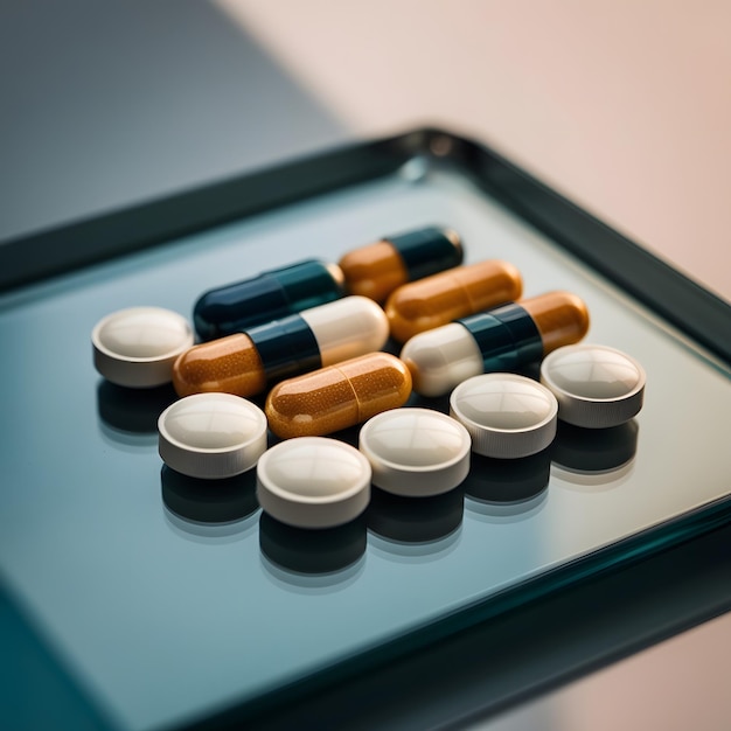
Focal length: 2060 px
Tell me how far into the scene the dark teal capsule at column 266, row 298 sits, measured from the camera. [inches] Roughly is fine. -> Its depth is about 8 in.
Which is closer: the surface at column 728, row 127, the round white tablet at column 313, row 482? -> Going with the round white tablet at column 313, row 482.
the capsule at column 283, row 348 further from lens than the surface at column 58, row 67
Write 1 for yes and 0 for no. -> 0
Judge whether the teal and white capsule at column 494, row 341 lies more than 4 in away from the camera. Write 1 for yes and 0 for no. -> 1
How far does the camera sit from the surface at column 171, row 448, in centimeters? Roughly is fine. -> Maybe 19 cm.
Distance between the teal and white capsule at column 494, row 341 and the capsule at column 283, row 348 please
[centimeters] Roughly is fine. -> About 2 cm apart.
